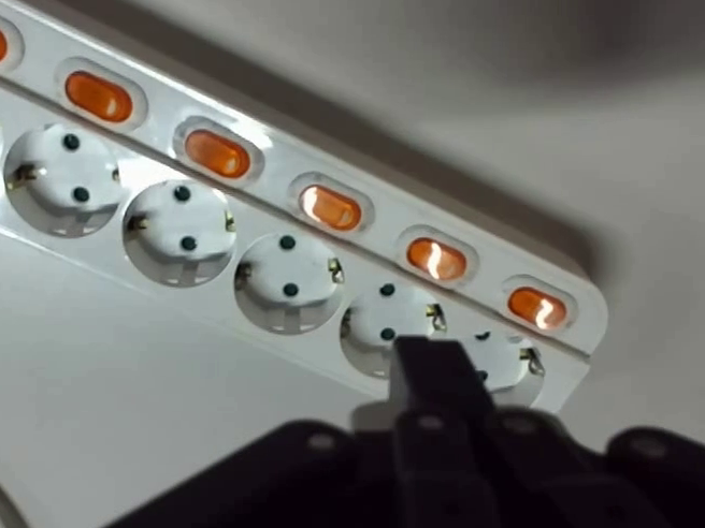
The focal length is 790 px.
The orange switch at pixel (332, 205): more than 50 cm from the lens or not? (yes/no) no
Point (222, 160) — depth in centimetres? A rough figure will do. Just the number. 26
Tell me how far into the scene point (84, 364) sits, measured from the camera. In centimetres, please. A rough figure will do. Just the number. 33
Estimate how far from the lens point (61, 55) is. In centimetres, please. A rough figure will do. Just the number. 25
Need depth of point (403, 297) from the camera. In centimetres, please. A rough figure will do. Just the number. 29
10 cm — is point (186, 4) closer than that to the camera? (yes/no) no
